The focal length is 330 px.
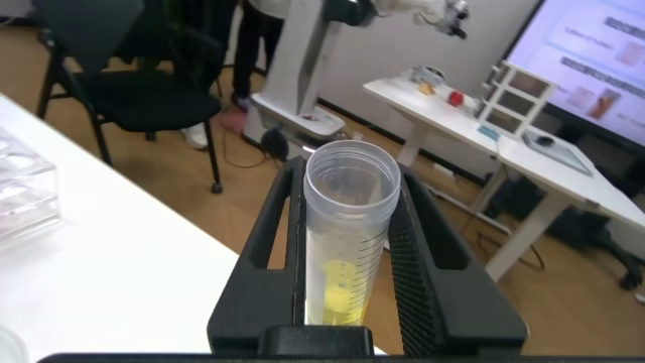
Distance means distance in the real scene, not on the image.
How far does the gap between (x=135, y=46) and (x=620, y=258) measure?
327.0 cm

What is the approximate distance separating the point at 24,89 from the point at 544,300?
3126 millimetres

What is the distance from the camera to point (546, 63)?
2183mm

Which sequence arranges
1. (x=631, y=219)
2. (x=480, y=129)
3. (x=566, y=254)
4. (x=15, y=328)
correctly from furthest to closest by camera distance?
1. (x=566, y=254)
2. (x=480, y=129)
3. (x=631, y=219)
4. (x=15, y=328)

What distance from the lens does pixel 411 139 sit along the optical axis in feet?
4.73

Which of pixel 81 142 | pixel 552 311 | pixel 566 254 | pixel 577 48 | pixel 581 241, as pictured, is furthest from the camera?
pixel 581 241

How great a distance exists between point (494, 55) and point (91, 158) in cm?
291.4

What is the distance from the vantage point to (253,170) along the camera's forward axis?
1878 millimetres

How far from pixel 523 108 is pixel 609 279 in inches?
66.43

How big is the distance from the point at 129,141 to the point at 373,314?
1489mm

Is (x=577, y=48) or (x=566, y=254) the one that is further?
(x=566, y=254)

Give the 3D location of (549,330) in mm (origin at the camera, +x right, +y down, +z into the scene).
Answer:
(1145, 722, 1610)

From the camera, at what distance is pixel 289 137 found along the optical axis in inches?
79.11

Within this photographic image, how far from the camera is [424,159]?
3.04 m

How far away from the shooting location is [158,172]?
1.59 meters

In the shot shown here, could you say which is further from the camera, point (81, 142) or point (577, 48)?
point (577, 48)

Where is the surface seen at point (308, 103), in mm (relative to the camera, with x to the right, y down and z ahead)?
(-68, -515, 2067)

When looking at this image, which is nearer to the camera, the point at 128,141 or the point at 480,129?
the point at 480,129

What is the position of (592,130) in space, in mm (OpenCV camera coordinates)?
(1866, -372, 2216)

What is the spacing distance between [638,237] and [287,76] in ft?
10.11

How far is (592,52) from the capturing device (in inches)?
81.36

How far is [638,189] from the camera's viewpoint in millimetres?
2262

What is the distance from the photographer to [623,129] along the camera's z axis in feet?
7.04
